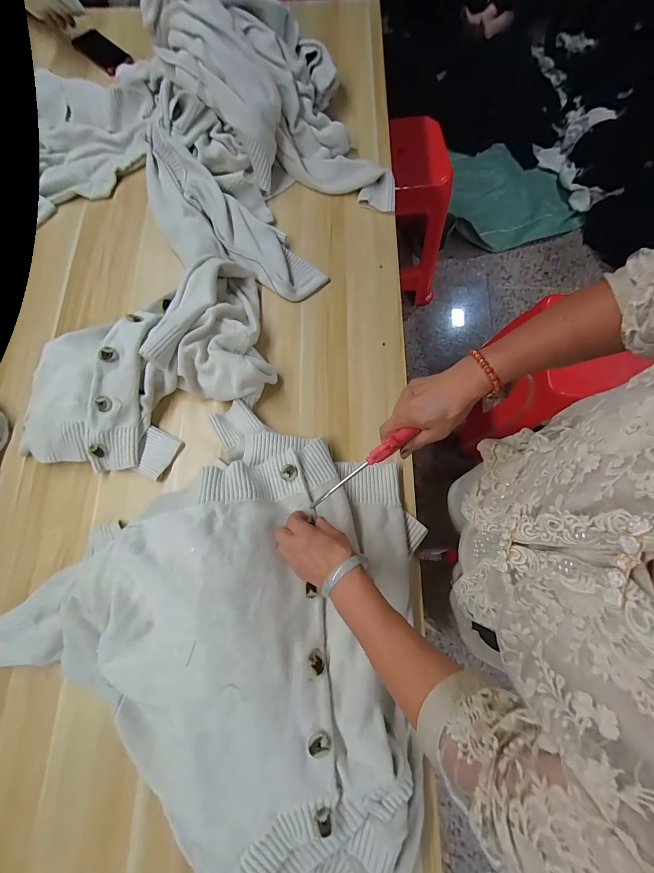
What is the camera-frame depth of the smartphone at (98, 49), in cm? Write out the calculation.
Edge pixels: (71, 39), (133, 62)
Physical size across the line of sight: about 17.4 cm
Apparent size = sqrt((133 - 71)^2 + (62 - 39)^2) = 66 px
Focal length: about 340 px
Distance = focal length * physical size / apparent size = 340 * 17.4 / 66 = 89.6 cm
